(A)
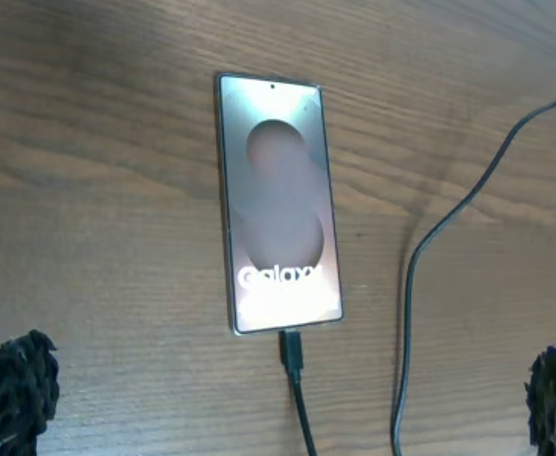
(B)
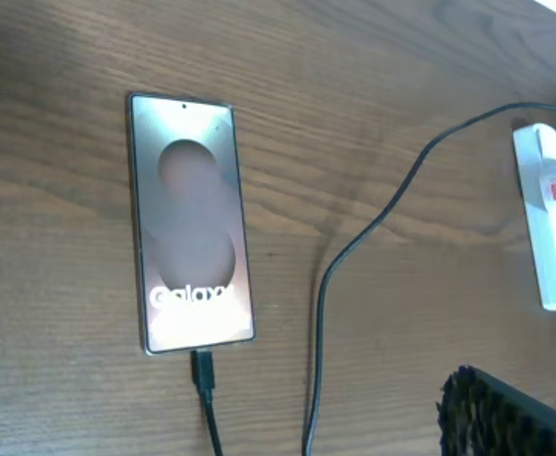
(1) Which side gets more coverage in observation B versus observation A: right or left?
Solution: right
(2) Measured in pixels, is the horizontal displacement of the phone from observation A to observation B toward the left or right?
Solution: left
